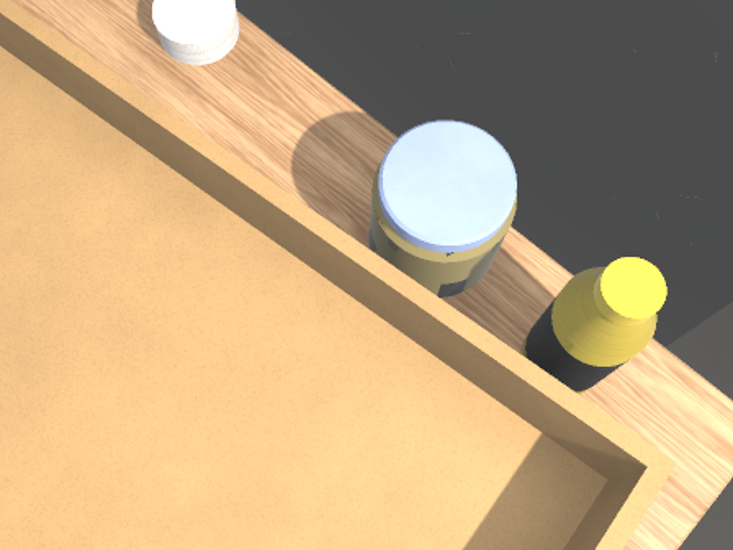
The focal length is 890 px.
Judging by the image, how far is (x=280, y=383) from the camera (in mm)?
548

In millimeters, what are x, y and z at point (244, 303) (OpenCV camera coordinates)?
(-78, 18, 563)

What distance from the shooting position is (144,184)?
58.7 cm

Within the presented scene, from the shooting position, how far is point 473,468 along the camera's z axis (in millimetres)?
535

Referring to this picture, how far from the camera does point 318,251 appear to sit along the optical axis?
528mm

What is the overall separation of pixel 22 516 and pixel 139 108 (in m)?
0.25

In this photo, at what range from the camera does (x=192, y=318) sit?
55.9cm

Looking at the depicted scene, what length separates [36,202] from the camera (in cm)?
58.1

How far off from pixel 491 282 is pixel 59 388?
11.05 inches

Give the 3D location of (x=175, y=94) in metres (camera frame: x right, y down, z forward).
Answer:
(-0.134, -0.127, 0.612)

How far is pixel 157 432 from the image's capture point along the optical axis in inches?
21.11

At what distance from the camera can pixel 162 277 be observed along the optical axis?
1.860 feet
